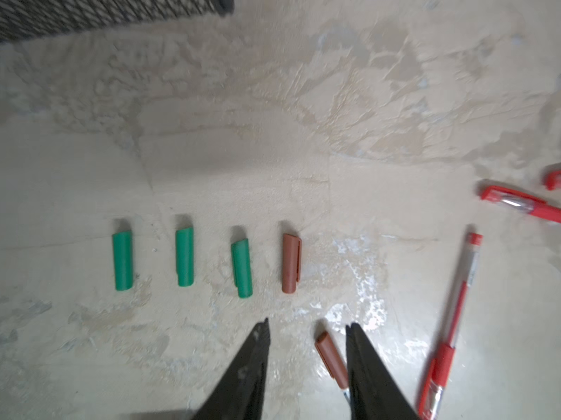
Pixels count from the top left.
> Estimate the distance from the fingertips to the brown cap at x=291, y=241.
85 millimeters.
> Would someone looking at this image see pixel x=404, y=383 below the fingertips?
Yes.
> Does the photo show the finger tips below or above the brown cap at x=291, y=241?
Below.
